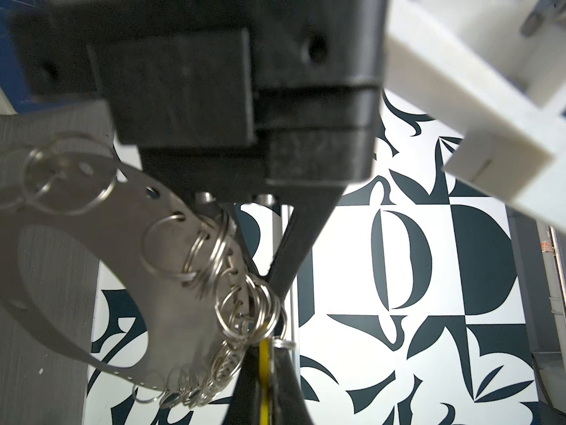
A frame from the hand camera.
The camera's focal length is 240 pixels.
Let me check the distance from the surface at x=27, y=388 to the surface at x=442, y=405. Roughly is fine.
approximately 75 centimeters
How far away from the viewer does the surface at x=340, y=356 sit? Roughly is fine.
approximately 53 centimeters
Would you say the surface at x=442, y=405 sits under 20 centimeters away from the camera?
no
